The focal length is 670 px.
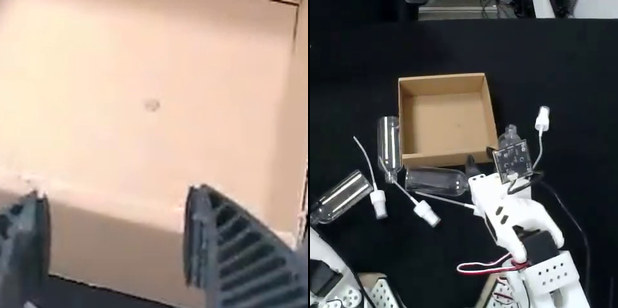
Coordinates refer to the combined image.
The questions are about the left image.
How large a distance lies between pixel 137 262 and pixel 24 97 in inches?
3.70

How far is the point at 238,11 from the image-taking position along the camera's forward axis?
0.28 meters

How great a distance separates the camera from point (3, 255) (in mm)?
112

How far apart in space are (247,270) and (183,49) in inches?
6.86

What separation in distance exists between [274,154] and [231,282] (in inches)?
5.70

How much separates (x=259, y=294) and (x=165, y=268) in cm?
9.3

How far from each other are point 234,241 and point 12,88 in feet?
0.54

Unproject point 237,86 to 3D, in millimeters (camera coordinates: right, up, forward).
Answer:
(32, 26, 264)

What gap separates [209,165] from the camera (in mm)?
245

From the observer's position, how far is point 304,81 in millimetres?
228

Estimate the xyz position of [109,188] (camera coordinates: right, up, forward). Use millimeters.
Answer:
(-16, -12, 240)

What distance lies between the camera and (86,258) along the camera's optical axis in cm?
20.2

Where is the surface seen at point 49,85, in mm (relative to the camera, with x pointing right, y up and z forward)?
(-41, 27, 263)

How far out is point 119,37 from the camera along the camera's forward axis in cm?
27.6

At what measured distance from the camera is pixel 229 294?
104 mm

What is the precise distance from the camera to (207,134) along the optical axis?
0.826 feet

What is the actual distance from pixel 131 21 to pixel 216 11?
1.43 inches

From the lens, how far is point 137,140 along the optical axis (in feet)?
0.82
